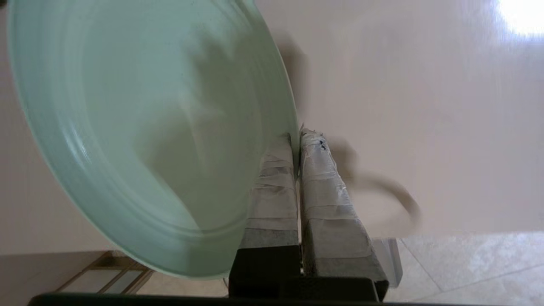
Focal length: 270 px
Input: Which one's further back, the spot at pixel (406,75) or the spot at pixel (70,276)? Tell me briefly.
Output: The spot at pixel (70,276), I'd say.
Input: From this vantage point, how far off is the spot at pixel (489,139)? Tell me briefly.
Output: The depth is 15.5cm.
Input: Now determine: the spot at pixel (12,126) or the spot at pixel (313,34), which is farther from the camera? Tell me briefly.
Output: Looks like the spot at pixel (12,126).
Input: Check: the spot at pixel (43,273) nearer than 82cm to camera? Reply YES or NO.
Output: NO.
